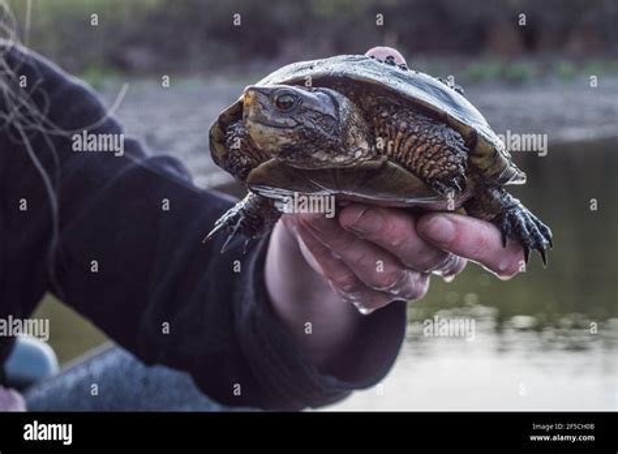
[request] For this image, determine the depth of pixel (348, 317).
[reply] 99.2 cm
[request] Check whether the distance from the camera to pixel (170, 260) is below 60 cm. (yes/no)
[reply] No
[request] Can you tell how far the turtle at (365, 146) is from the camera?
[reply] 80.3 cm
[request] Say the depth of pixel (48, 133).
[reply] 115.4 cm
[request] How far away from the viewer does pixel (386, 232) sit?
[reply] 83.0 cm
